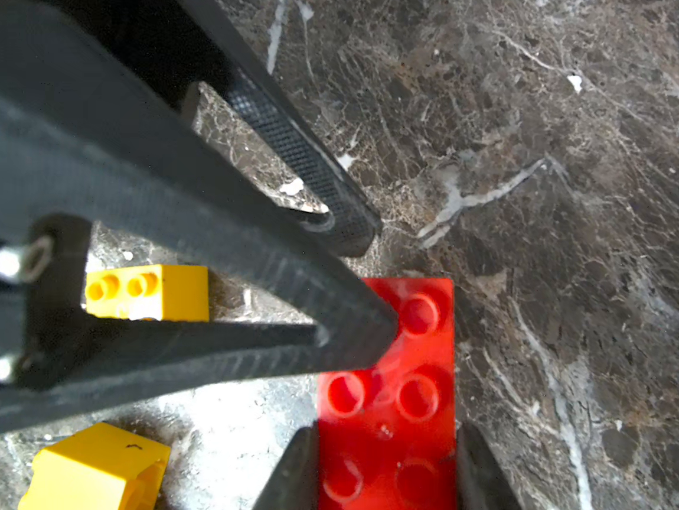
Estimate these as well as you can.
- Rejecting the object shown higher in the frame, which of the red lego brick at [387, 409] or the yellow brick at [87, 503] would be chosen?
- the yellow brick
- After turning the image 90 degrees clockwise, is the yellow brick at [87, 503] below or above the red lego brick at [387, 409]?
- above
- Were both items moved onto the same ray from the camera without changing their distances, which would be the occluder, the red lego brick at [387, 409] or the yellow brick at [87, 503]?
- the red lego brick
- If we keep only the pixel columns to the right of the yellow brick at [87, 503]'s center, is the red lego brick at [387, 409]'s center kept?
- yes
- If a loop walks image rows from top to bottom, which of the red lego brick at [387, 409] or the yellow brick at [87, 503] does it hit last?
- the yellow brick
